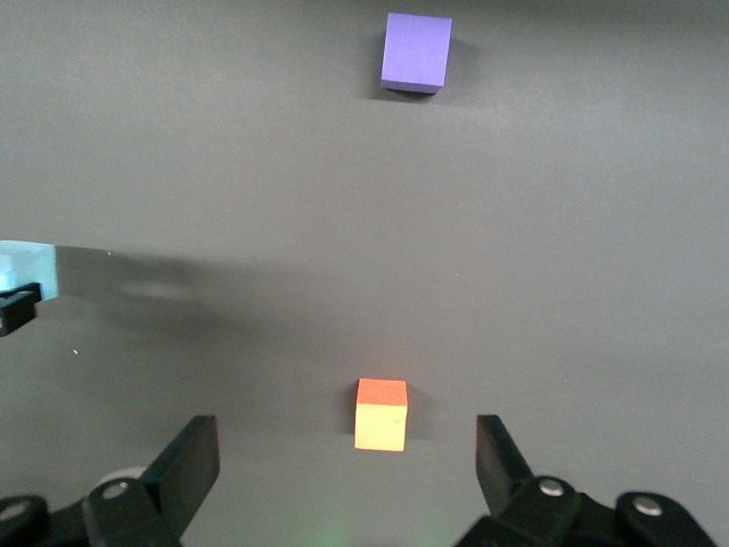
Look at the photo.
The estimated width of the orange block at (381, 416) is fifty-seven millimetres.
At its longest, the orange block at (381, 416) measures roughly eighty-two millimetres.
